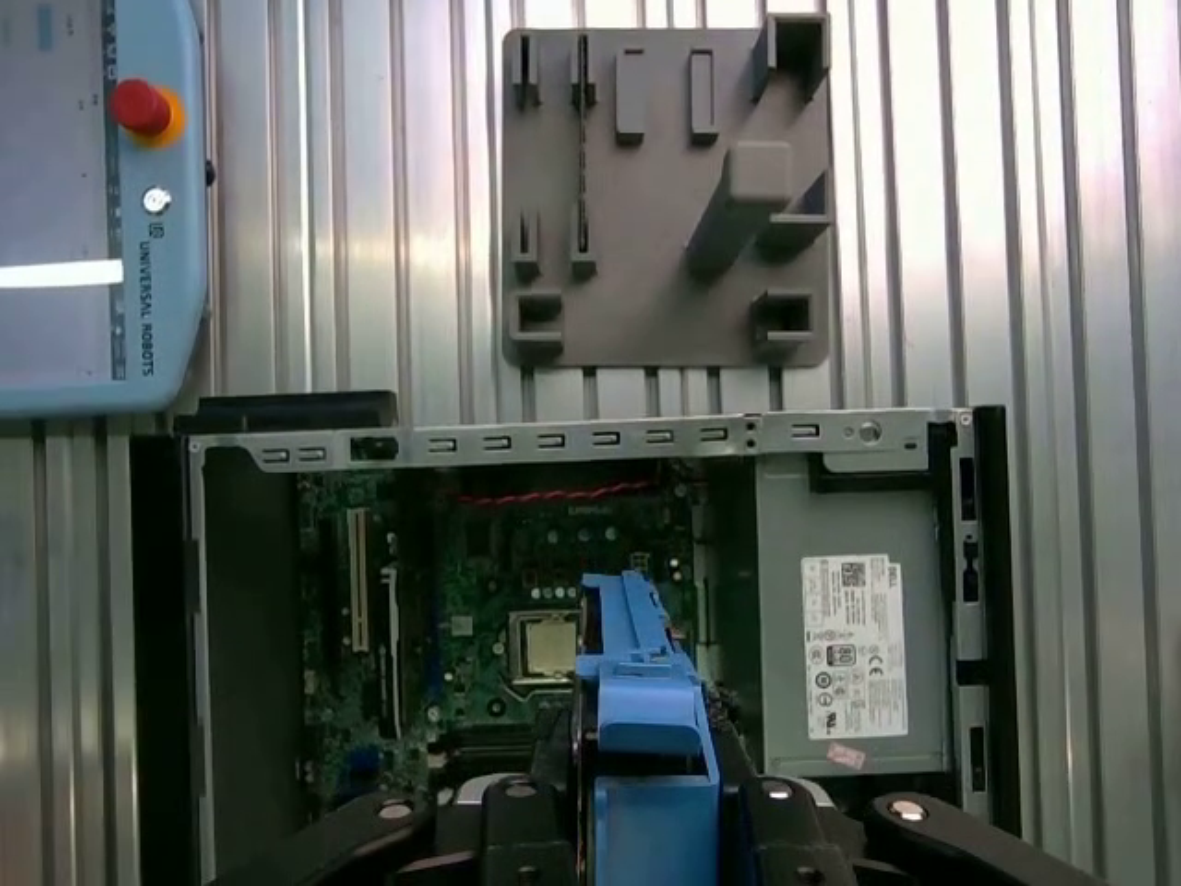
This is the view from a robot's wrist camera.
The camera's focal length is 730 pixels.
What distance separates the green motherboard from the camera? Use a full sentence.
The green motherboard lies at roughly 44.9 centimeters from the camera.
